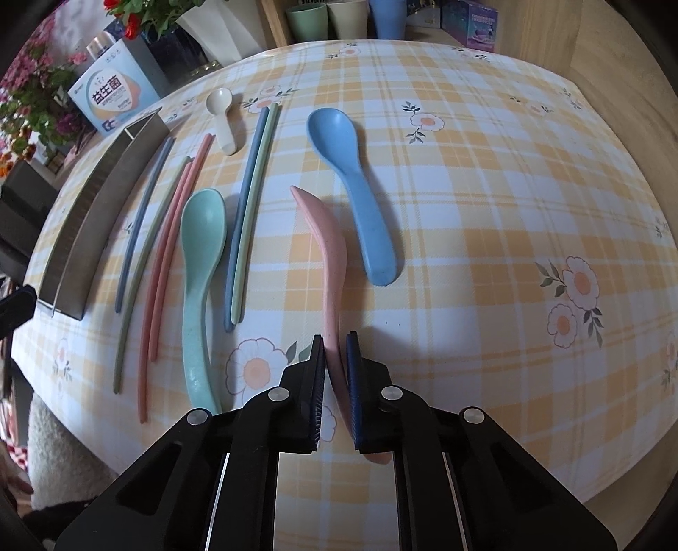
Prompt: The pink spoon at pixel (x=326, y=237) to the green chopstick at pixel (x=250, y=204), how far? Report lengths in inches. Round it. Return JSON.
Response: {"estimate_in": 3}

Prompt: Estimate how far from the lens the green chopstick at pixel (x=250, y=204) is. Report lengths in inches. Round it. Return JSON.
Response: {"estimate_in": 7}

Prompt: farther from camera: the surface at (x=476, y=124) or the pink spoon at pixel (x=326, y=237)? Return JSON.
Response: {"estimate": "surface at (x=476, y=124)"}

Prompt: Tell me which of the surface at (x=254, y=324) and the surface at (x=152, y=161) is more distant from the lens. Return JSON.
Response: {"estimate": "surface at (x=152, y=161)"}

